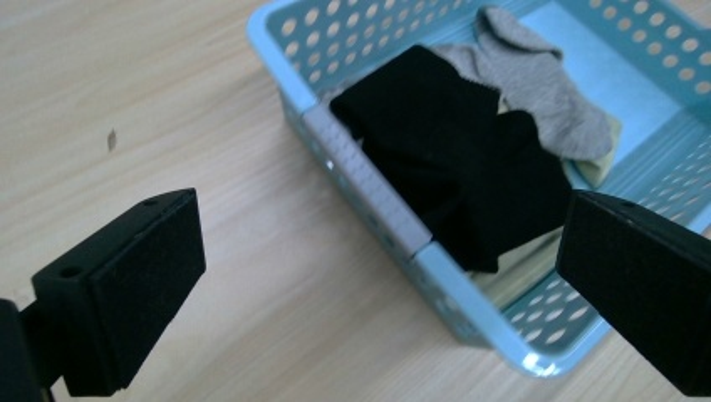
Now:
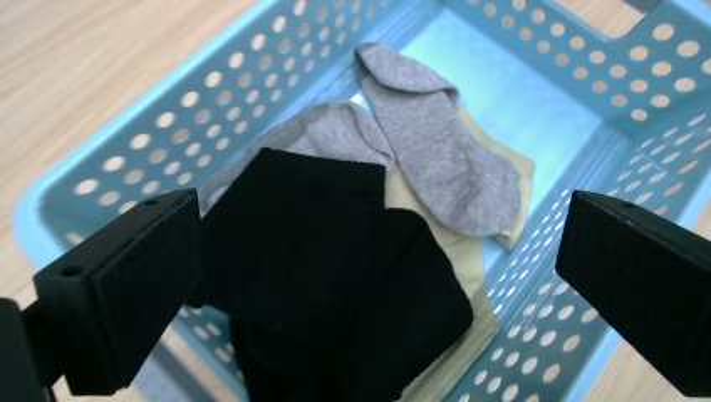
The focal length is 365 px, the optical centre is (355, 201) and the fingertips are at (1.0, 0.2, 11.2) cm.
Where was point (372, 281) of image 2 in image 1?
[492, 161]
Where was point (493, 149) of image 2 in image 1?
[591, 102]
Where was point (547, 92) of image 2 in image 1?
[634, 78]
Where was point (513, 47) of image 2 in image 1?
[609, 37]
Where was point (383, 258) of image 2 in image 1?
[502, 147]
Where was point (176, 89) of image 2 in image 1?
out of view
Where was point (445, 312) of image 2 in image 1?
[550, 197]
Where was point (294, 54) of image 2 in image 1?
out of view
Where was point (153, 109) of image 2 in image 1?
out of view
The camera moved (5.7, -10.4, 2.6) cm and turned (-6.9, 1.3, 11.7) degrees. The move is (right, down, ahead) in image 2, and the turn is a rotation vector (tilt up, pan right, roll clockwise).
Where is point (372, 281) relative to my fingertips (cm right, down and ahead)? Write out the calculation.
Match in image 1: (492, 161)
Lens distortion: small
Corrected for the turn = (492, 161) rotated by (6.9, -1.3, -11.7) degrees = (470, 90)
Parallax in y = 90 − 281 = -191 px
Pixels from centre = 90 − 201 = -111 px
Depth = (focal length × move down − pixels from centre × move ahead) / parallax = (365 × (-10.4) − (-111) × 2.6) / (-191) = (-3796 − (-288.6)) / (-191) = -3507.4 / (-191) = 18.4 cm
Right of the camera = (x − centre x) × depth / focal length = (372 − 355) × 18.4 / 365 = 0.9 cm
Down from the camera = (y − centre y) × depth / focal length = (281 − 201) × 18.4 / 365 = 4.0 cm
From the fingertips = (right, down, depth) − fingertips = (0.9, 4.0, 18.4) − (1.0, 0.2, 11.2) = (-0.1, 3.8, 7.2) cm
Would the fingertips close on that exact spot? no
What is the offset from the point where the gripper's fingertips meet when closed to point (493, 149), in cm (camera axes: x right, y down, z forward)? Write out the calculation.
Match in image 1: (591, 102)
Lens distortion: small
Corrected for the turn = (591, 102) rotated by (6.9, -1.3, -11.7) degrees = (560, 7)
Parallax in y = 7 − 149 = -142 px
Pixels from centre = 7 − 201 = -194 px
Depth = (focal length × move down − pixels from centre × move ahead) / parallax = (365 × (-10.4) − (-194) × 2.6) / (-142) = (-3796 − (-504.4)) / (-142) = -3291.6 / (-142) = 23.2 cm
Right of the camera = (x − centre x) × depth / focal length = (493 − 355) × 23.2 / 365 = 8.8 cm
Down from the camera = (y − centre y) × depth / focal length = (149 − 201) × 23.2 / 365 = -3.3 cm
From the fingertips = (right, down, depth) − fingertips = (8.8, -3.3, 23.2) − (1.0, 0.2, 11.2) = (7.8, -3.5, 12.0) cm
Would the fingertips close on that exact spot? no
